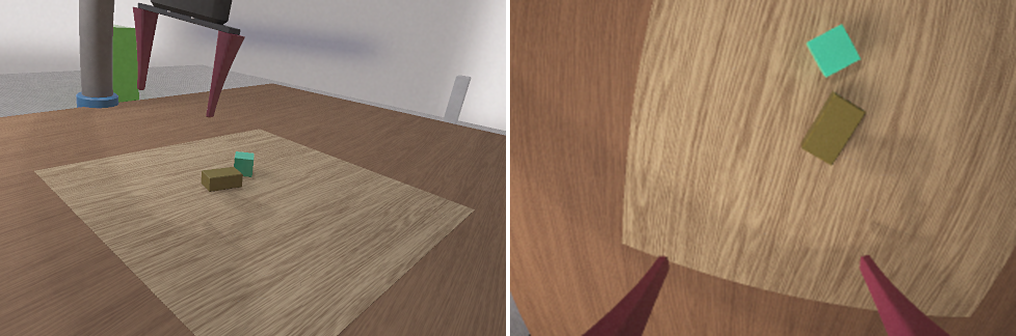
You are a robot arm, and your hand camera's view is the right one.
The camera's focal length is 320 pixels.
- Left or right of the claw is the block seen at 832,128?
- right
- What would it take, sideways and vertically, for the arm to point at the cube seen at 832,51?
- right 4.8 cm / up 11.8 cm
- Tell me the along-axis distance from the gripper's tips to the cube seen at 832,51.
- approximately 7.4 cm
